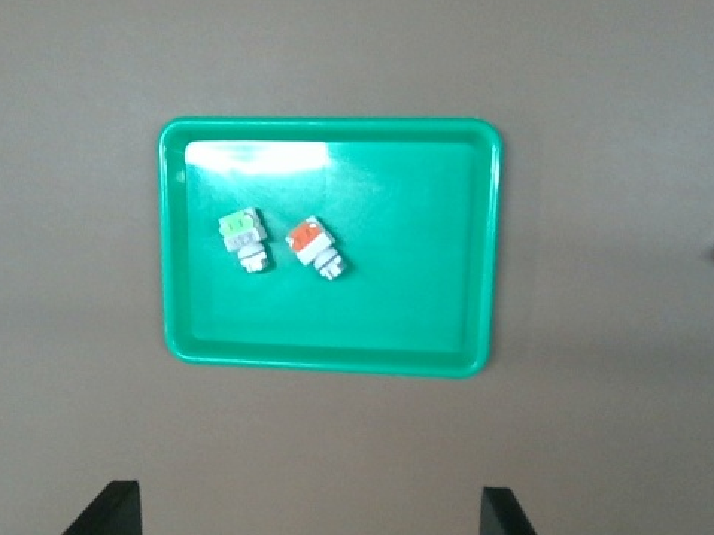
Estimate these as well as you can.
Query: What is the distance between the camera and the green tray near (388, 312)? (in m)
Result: 0.603
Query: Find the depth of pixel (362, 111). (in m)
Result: 0.581
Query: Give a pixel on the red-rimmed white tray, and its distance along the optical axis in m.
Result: Red-rimmed white tray not visible
